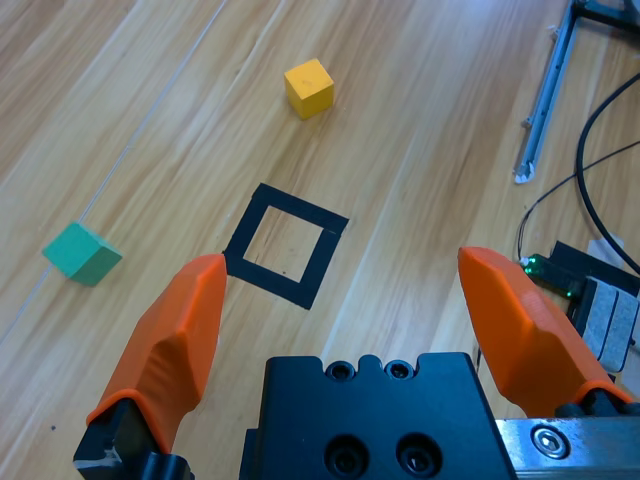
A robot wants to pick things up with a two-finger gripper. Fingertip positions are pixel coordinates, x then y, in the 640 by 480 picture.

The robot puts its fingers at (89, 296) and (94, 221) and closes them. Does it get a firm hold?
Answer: Yes

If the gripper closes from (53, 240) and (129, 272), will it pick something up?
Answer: Yes

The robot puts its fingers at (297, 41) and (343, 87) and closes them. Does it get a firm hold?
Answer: No

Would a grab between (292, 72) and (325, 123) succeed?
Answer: Yes

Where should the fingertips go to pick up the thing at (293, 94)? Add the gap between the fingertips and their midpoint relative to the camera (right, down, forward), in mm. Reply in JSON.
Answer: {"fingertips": [[270, 92], [348, 100]], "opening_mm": 88, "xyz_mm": [-11, -163, 438]}

